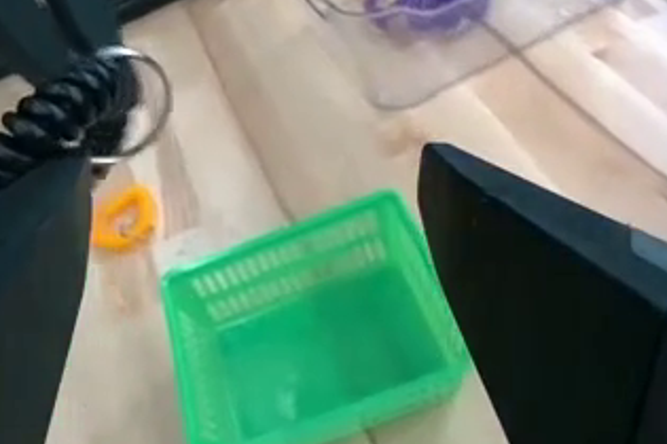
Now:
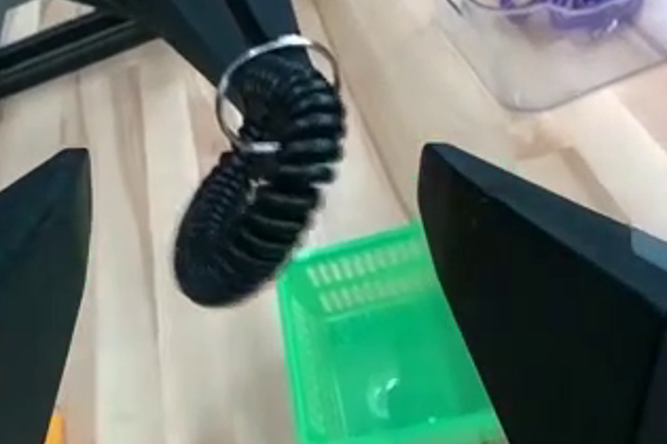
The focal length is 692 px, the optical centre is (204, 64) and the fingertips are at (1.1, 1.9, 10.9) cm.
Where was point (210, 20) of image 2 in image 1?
[38, 37]
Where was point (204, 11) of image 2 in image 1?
[31, 29]
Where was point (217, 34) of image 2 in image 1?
[44, 50]
